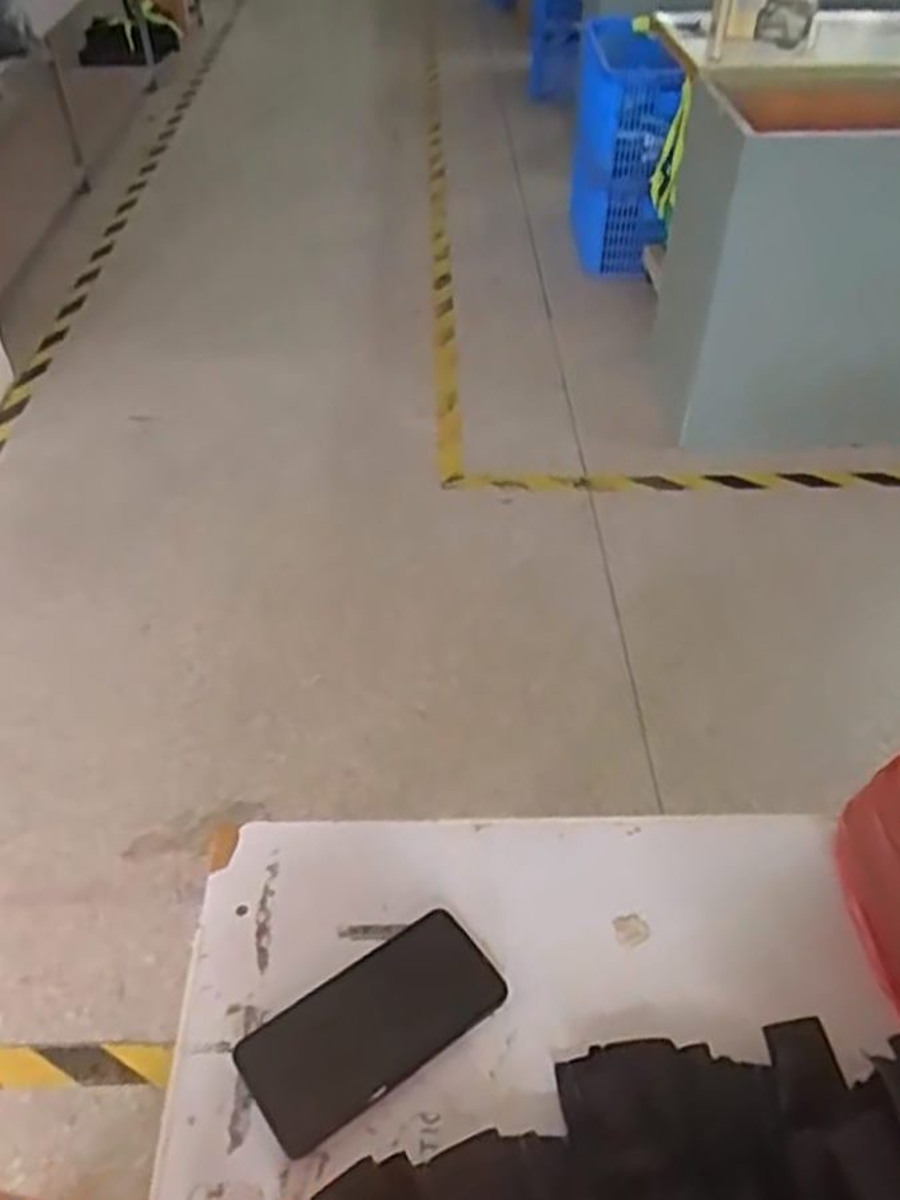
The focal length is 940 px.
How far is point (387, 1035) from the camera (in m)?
0.591
